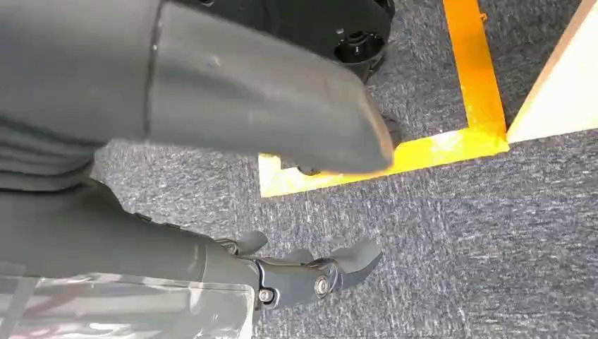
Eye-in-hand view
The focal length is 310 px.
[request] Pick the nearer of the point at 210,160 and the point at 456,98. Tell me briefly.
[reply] The point at 456,98 is in front.
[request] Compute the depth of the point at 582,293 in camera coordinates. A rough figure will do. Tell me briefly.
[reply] Depth: 20 inches.
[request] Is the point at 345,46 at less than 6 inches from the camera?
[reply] no
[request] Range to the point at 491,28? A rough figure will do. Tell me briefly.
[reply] It's 25 inches away.
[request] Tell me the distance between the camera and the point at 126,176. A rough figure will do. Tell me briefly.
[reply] 41 inches.
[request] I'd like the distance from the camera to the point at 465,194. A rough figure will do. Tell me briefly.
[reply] 24 inches or so.
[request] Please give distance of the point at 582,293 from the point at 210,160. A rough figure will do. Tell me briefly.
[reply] About 34 inches apart.
